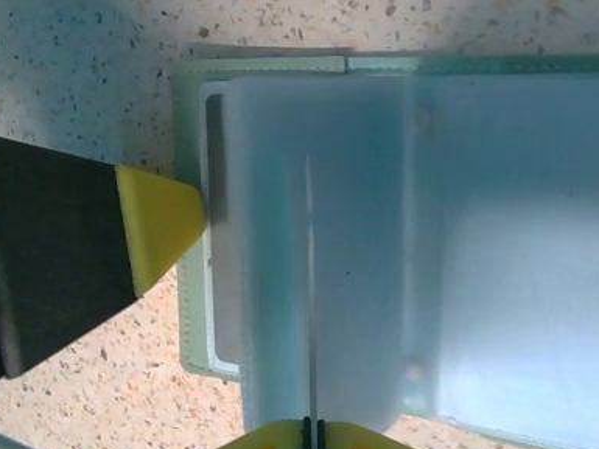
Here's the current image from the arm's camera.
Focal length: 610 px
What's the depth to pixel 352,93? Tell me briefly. Seen from the camera, pixel 352,93 lies at a depth of 145 mm.
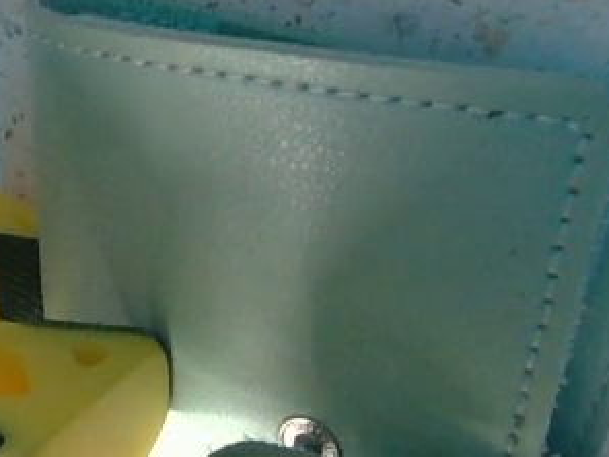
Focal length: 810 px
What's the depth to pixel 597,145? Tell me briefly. Seen from the camera, pixel 597,145 lies at a depth of 78 mm.
